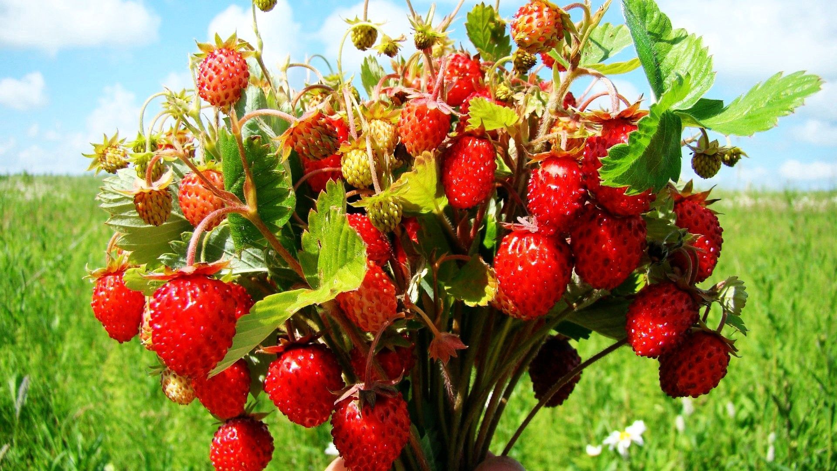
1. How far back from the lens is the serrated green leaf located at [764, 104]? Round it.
15 cm
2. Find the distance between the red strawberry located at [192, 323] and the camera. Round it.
15 cm
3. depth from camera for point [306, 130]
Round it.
16 cm
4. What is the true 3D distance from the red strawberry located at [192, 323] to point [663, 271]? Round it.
10 cm
